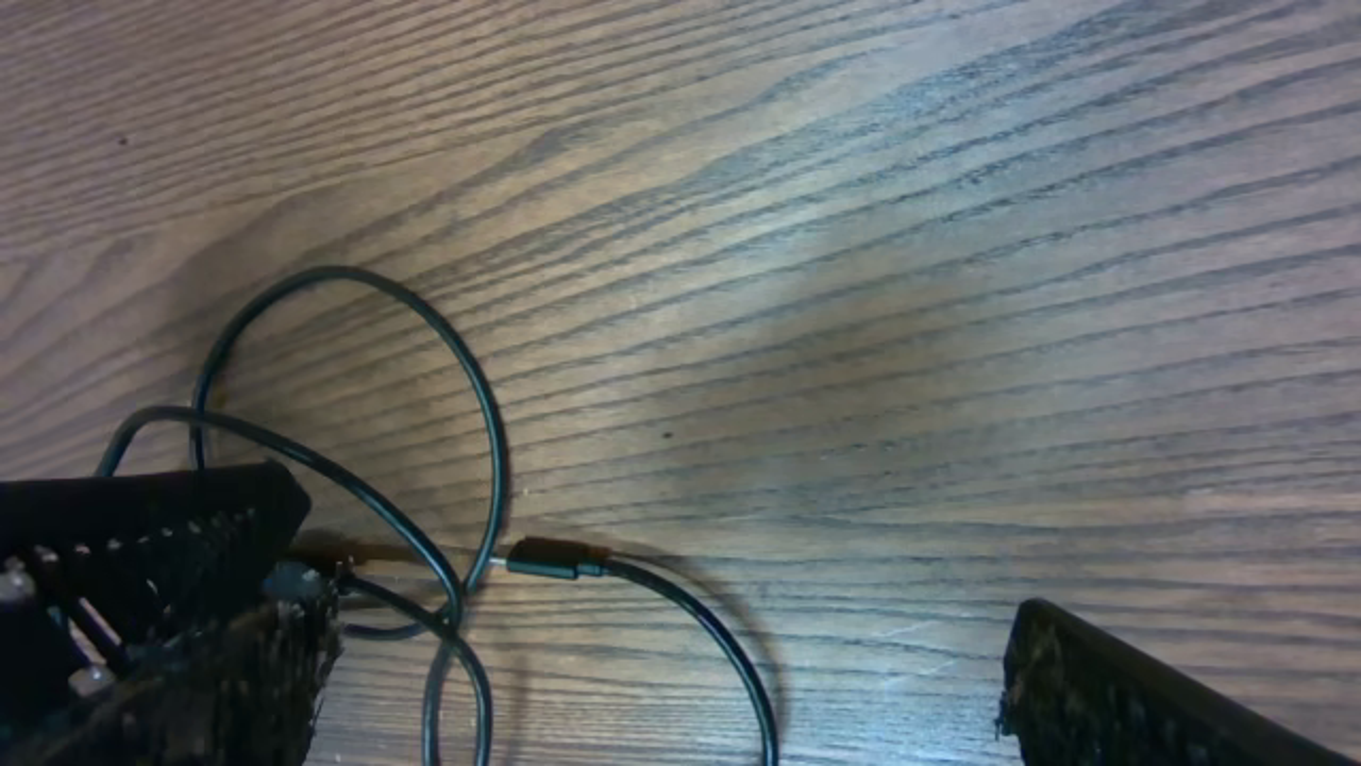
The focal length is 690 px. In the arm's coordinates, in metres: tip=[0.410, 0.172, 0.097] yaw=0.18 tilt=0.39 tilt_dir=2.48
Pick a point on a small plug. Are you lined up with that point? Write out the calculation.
Small plug: pixel (558, 562)
Spot straight below the gripper: (773, 455)
Error right in the image ~ -0.065 m
Error up in the image ~ -0.038 m
Image right, in the arm's axes = (cos(yaw), sin(yaw)) = (cos(0.18), sin(0.18)) = (0.984, 0.179)
Image up, in the arm's axes = (-sin(yaw), cos(yaw)) = (-0.179, 0.984)
Move = error right * image right + error up * image up = -0.065 * (0.984, 0.179) + (-0.038) * (-0.179, 0.984) = (-0.057, -0.049) m
Target = tip + move = (0.410, 0.172) + (-0.057, -0.049) = (0.353, 0.123) m
Length of the move = sqrt((-0.057)**2 + (-0.049)**2) = 0.075 m
Lined up (within 0.02 m)? 0.075 >= 0.02, so no
